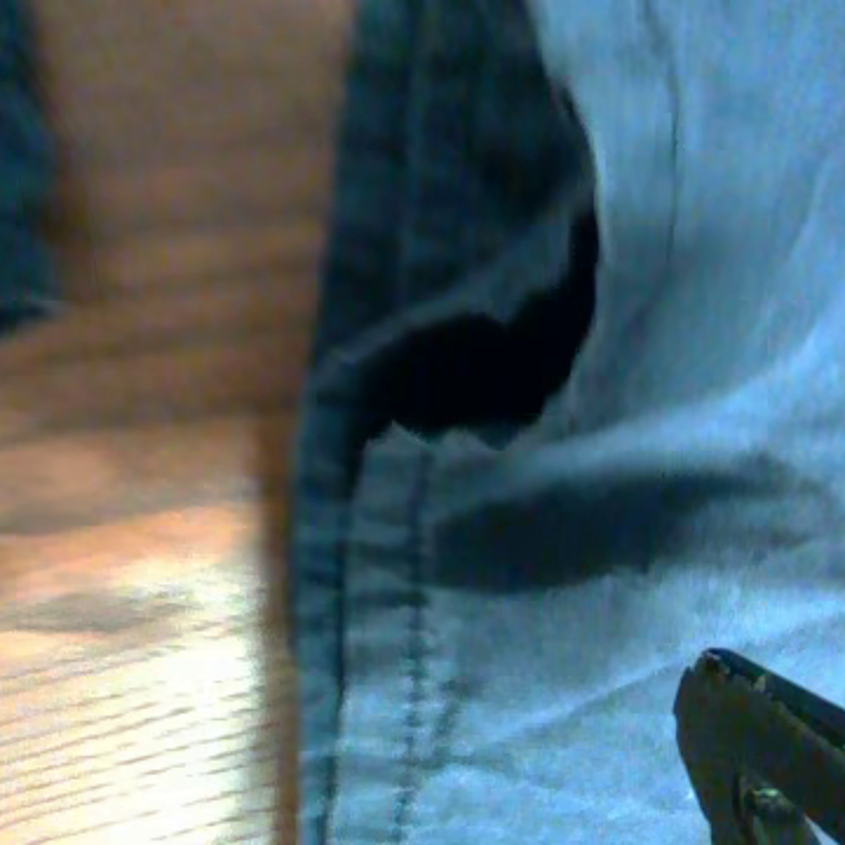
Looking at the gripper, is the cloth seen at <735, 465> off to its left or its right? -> right
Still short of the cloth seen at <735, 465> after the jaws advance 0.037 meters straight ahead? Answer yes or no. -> yes
